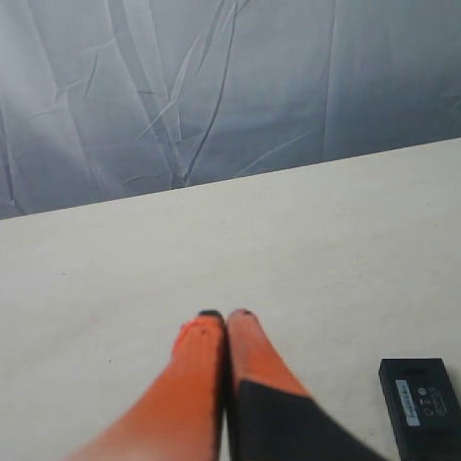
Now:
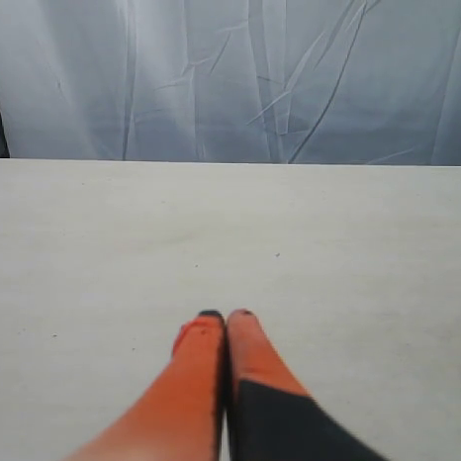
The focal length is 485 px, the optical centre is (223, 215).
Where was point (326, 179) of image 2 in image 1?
[226, 203]
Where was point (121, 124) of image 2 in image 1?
out of view
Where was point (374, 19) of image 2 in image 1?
[247, 17]
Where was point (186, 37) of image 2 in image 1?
[50, 63]
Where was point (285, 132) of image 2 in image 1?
[179, 139]
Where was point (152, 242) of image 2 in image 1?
[57, 336]
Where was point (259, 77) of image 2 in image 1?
[140, 91]
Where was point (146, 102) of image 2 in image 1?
[22, 136]
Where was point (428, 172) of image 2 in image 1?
[321, 173]
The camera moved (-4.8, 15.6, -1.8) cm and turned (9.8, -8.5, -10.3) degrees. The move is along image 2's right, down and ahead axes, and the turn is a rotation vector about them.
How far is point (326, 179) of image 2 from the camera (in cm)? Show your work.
Match in image 1: (226, 203)
Lens distortion: small
Without the rotation = (226, 203) rotated by (-9.8, 8.5, 10.3) degrees = (293, 294)
Shift in y = 294 - 179 = 115 px
Pixels from centre = 294 - 215 = 79 px
Depth = (focal length * move down - pixels from centre * move ahead) / shift = (485 * 15.6 - 79 * (-1.8)) / 115 = (7566 - (-142.2)) / 115 = 7708.2 / 115 = 67.0 cm
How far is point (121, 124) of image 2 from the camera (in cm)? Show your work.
Match in image 1: out of view, so can't triangulate
Estimated depth ~ 81.6 cm
